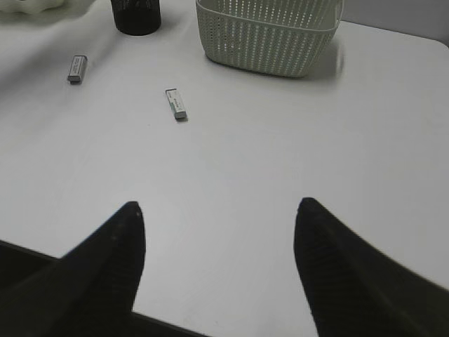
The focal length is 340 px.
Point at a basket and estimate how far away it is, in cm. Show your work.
Pixel: (279, 38)
Endpoints: (200, 38), (332, 38)
Size in pixels = 332 - 200 = 132 px
True size ≈ 18.7 cm
Depth = focal length × true size / size in pixels = 340 × 18.7 / 132 = 48.2 cm
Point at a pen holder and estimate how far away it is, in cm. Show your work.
Pixel: (136, 17)
Endpoints: (114, 17), (160, 17)
Size in pixels = 160 - 114 = 46 px
True size ≈ 7.3 cm
Depth = focal length × true size / size in pixels = 340 × 7.3 / 46 = 54.0 cm
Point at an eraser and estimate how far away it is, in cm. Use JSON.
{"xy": [75, 77], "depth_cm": 48.4}
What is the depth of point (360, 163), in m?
0.437
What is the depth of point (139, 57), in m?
0.538
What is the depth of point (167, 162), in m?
0.417
